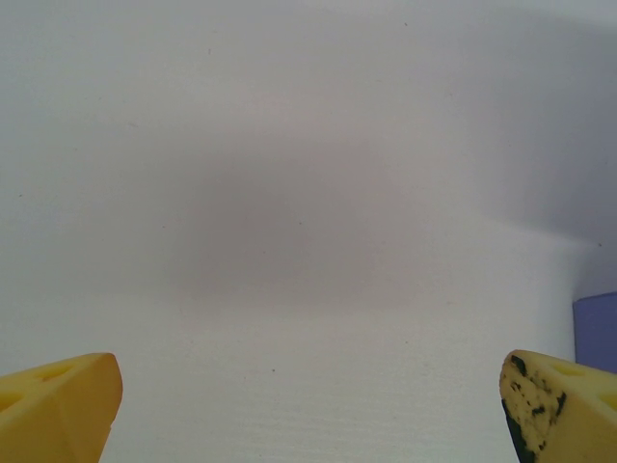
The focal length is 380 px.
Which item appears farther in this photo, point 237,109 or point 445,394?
point 237,109

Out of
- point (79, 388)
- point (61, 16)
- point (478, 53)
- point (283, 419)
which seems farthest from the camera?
point (478, 53)

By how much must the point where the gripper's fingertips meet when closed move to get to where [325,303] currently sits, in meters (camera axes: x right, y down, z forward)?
(0.009, 0.003, 0.106)

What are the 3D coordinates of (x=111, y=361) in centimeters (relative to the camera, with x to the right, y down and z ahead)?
(-4.8, 3.2, 9.2)

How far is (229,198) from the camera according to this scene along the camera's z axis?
0.682 feet

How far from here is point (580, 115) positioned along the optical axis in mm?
259

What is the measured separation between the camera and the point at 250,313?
0.193m

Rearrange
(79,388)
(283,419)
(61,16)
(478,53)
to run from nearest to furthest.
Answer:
1. (79,388)
2. (283,419)
3. (61,16)
4. (478,53)

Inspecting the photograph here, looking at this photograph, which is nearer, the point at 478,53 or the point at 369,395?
the point at 369,395

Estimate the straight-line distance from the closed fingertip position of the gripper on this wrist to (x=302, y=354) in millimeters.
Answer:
101

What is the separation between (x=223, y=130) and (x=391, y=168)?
10.2 cm

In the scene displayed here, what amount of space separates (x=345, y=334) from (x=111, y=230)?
13.3 centimetres

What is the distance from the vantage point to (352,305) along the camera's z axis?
201 millimetres

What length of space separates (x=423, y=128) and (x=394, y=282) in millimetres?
101

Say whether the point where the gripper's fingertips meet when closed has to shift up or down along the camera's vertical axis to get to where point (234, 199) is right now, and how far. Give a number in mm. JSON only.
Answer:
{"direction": "up", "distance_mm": 52}

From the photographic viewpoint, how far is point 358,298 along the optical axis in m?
0.202

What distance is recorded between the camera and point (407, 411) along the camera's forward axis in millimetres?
190

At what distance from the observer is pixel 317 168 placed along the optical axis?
0.722ft

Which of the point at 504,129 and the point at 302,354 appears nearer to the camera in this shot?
the point at 302,354

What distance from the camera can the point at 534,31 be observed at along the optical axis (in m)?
0.274

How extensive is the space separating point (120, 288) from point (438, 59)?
243 mm

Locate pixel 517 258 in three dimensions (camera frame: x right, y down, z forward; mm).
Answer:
(125, 16, 222)

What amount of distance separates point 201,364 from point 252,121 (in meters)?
0.137

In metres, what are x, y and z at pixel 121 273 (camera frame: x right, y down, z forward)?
(-0.092, 0.021, 0.189)

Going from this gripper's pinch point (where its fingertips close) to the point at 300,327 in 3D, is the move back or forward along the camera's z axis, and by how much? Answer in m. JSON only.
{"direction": "forward", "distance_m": 0.101}

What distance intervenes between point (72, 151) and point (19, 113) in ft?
0.122

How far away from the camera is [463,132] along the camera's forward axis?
241mm
